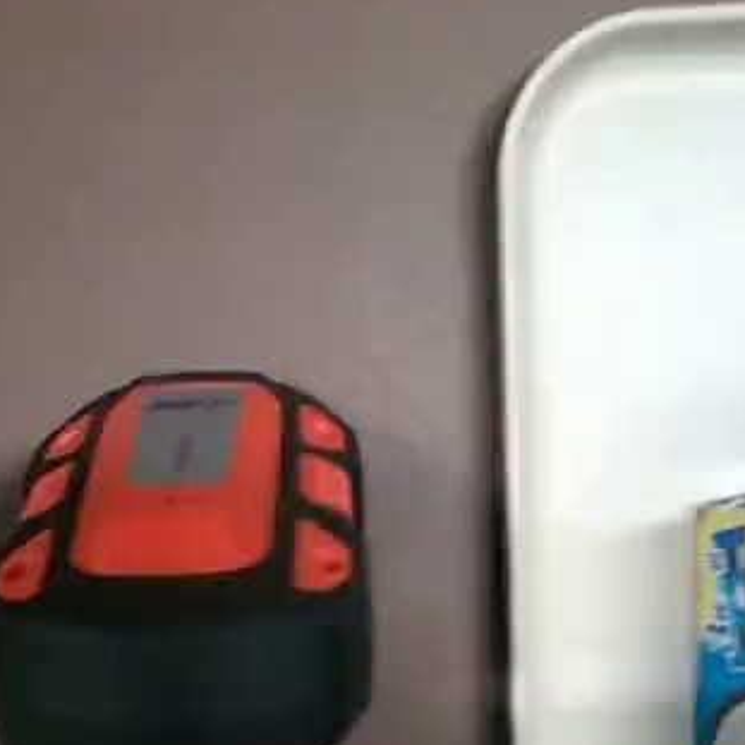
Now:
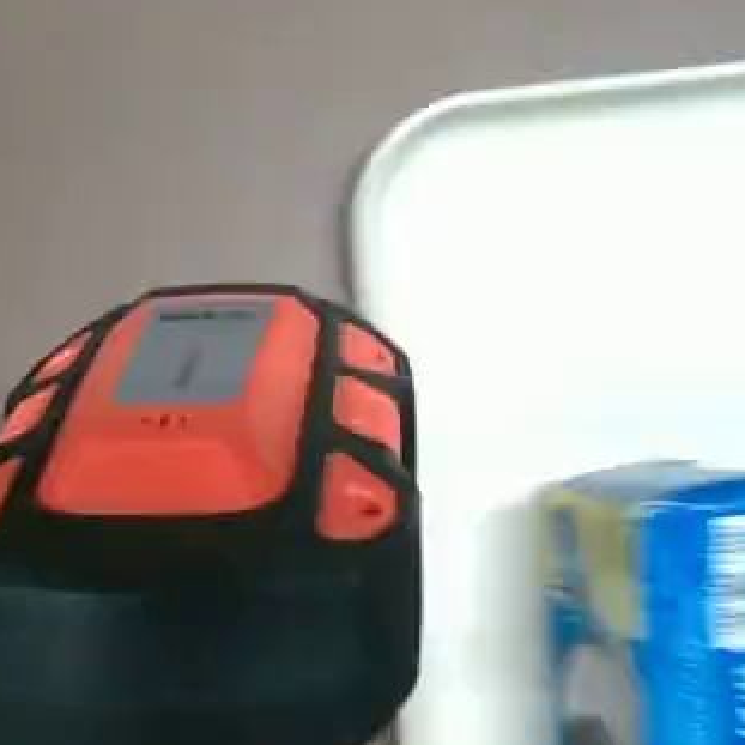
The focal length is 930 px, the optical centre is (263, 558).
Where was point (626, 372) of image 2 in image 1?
out of view
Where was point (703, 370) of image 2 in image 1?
out of view
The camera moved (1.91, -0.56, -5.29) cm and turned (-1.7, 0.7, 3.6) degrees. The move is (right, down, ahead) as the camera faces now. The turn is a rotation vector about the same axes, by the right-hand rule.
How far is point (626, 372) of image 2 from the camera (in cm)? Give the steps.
In image 1: out of view, so can't triangulate
Depth by eye ≈ 26.8 cm
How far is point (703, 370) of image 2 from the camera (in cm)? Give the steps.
In image 1: out of view, so can't triangulate
Depth by eye ≈ 26.8 cm
